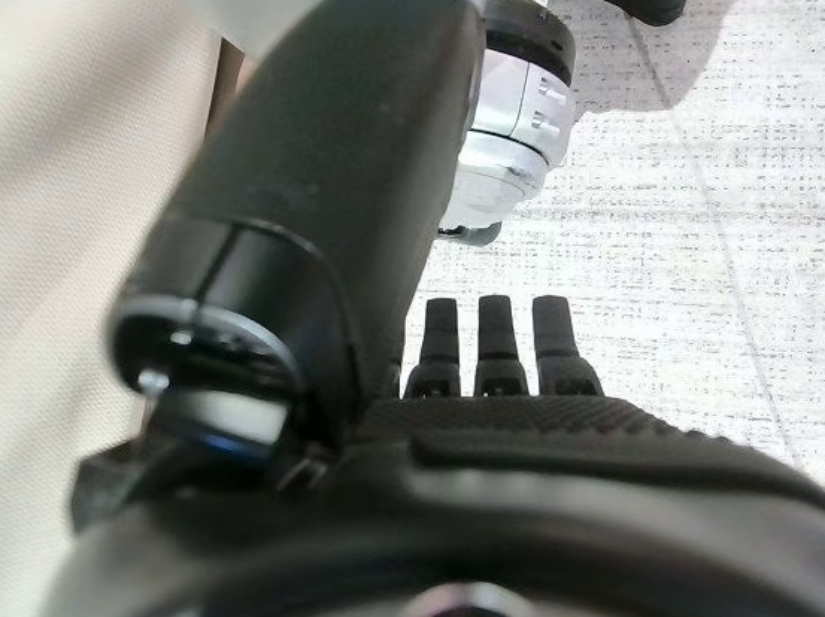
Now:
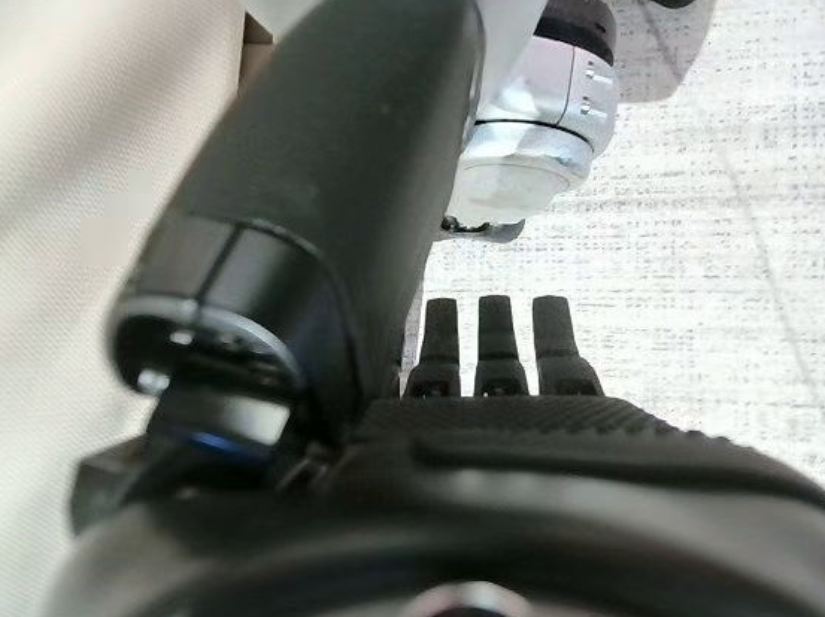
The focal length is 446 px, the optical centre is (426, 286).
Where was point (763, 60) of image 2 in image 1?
[738, 80]
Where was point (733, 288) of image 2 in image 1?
[697, 301]
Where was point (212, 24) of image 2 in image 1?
[192, 16]
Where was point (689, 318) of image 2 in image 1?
[655, 328]
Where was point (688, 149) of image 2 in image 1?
[661, 164]
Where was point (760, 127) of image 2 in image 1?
[731, 146]
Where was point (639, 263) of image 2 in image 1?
[609, 272]
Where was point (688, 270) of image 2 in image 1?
[655, 282]
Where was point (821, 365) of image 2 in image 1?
[778, 380]
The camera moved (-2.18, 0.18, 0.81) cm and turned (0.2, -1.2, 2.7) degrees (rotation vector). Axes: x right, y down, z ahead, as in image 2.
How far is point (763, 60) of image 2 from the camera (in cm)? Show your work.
Match in image 1: (738, 80)
Lens distortion: small
Without the rotation = (738, 80) rotated by (-0.2, 1.2, -2.7) degrees = (741, 64)
Disparity in x = 741 - 763 = -22 px
Pixels from centre = 741 - 426 = 315 px
Depth = (focal length * move right - pixels from centre * move ahead) / disparity = (446 * (-2.18) - 315 * 0.81) / (-22) = (-972.28 - 255.15) / (-22) = -1227.43 / (-22) = 55.8 cm
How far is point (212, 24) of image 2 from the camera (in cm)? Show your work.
Match in image 1: (192, 16)
Lens distortion: small
Without the rotation = (192, 16) rotated by (-0.2, 1.2, -2.7) degrees = (192, 32)
Disparity in x = 192 - 212 = -20 px
Pixels from centre = 192 - 426 = -234 px
Depth = (focal length * move right - pixels from centre * move ahead) / disparity = (446 * (-2.18) - (-234) * 0.81) / (-20) = (-972.28 - (-189.54)) / (-20) = -782.74 / (-20) = 39.1 cm
